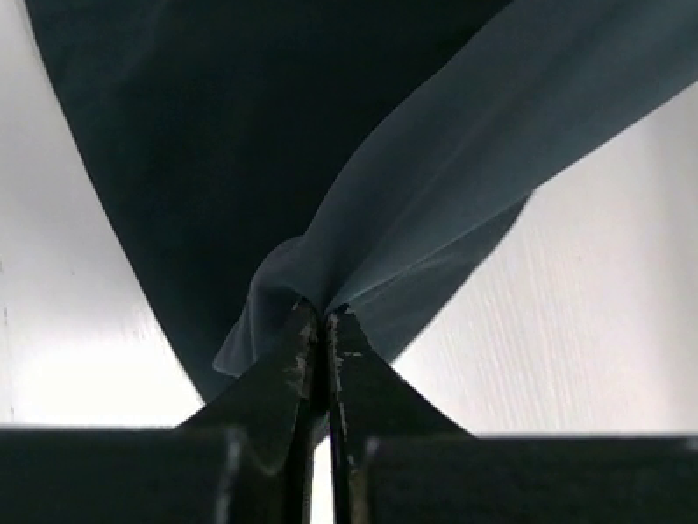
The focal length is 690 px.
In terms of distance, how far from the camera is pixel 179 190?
0.365m

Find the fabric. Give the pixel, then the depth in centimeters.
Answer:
(251,132), 37.9 centimeters

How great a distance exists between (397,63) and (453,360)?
0.614 ft

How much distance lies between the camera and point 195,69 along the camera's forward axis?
1.205 ft

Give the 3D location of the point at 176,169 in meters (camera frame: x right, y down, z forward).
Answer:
(-0.093, -0.050, 0.365)

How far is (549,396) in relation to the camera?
0.474 meters

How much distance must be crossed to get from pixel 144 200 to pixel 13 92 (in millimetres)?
85

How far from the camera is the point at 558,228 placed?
47.6cm

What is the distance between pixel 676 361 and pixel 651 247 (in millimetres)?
87

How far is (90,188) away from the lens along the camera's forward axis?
0.352 metres

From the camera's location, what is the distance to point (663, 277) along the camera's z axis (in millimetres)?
516

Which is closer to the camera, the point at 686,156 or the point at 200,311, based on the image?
the point at 200,311

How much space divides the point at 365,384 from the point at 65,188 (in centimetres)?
29.7

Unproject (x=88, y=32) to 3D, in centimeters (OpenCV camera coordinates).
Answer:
(-13.5, -11.9, 34.6)

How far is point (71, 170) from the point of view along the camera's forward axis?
1.144 feet

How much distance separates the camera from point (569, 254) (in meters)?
0.479

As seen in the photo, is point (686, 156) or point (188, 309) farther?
point (686, 156)

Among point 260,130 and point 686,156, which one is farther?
point 686,156
